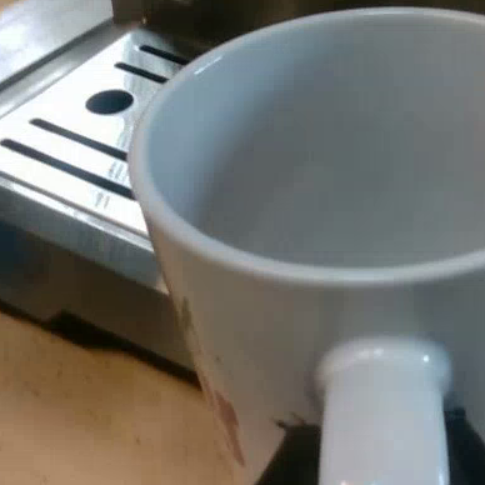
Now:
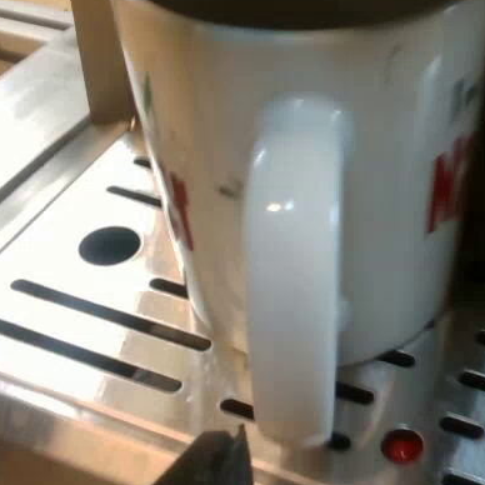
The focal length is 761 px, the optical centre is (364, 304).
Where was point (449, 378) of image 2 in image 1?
hidden
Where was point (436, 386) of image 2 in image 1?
hidden
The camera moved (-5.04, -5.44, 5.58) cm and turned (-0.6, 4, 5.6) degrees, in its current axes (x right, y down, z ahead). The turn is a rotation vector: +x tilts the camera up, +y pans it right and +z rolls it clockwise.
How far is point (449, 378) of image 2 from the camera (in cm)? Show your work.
Match in image 1: hidden, so can't triangulate
Estimated depth ~ 21.6 cm
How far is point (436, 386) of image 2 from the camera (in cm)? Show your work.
Match in image 1: hidden, so can't triangulate
Estimated depth ~ 21.3 cm
